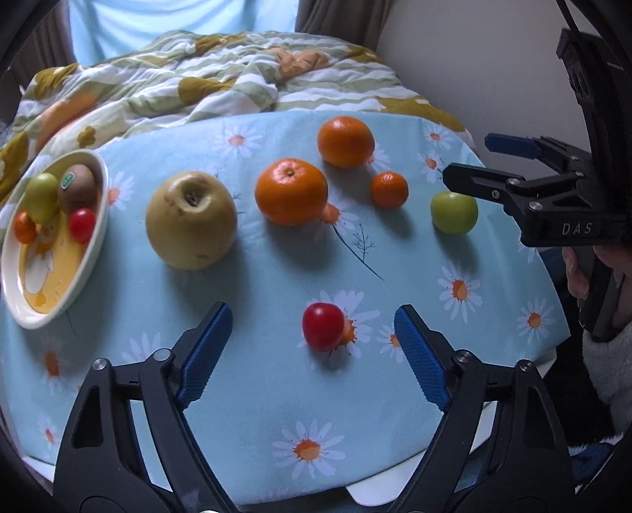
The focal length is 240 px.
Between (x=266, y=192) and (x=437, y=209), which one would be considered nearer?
(x=266, y=192)

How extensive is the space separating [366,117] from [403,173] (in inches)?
4.16

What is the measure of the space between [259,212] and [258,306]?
8.3 centimetres

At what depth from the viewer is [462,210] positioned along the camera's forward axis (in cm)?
20.2

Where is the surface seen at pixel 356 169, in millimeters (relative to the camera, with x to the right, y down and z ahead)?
(46, -78, 254)

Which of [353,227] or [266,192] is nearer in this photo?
[266,192]

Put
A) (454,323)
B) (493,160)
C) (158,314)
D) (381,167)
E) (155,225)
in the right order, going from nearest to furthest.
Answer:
(155,225), (158,314), (454,323), (381,167), (493,160)

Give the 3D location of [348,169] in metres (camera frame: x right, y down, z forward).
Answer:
(0.036, -0.077, 0.251)

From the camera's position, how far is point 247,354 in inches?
6.24

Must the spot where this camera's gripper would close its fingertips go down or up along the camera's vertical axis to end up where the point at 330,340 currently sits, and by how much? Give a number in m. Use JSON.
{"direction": "down", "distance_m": 0.032}

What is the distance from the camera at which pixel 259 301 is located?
17.7cm

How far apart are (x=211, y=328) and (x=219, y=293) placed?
0.288ft

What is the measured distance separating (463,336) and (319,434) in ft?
0.52

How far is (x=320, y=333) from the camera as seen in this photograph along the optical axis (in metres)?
0.15

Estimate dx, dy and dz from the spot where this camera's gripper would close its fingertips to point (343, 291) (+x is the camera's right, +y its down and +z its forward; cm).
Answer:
(2.3, 0.5, 6.3)

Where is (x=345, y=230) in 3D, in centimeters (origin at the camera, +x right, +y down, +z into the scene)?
(2.8, -1.0, 21.8)

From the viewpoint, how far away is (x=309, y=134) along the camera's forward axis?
0.873 ft

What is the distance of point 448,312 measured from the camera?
200 millimetres

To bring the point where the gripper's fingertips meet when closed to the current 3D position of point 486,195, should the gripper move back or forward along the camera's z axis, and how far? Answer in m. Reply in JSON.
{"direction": "back", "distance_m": 0.022}

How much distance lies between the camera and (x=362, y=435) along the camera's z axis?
141mm

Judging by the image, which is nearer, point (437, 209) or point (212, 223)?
point (212, 223)

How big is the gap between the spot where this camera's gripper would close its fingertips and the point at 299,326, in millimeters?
54

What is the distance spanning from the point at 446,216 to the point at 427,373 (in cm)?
17.7

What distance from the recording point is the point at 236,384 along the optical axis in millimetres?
147

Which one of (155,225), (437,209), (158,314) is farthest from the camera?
(437,209)

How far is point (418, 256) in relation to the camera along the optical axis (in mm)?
220

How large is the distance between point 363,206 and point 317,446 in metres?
0.22
